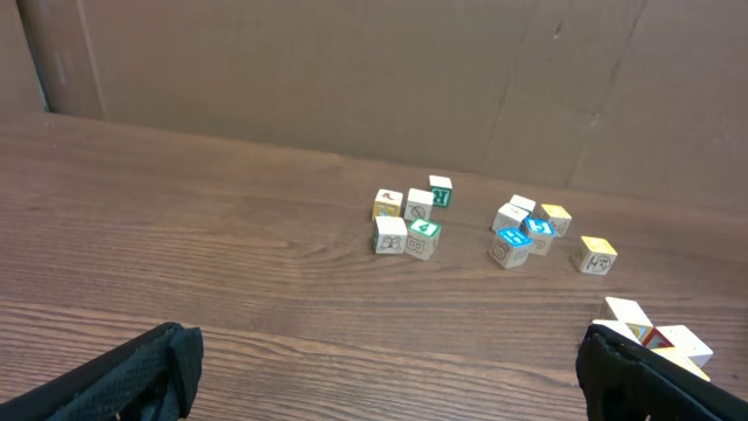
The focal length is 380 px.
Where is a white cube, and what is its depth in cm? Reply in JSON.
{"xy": [390, 235], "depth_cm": 39.1}
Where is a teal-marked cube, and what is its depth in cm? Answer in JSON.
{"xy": [440, 183], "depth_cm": 50.4}
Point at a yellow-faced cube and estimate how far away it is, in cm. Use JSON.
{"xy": [593, 257], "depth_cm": 41.5}
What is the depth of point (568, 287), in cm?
39.8
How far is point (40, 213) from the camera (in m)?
0.38
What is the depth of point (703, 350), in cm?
30.3
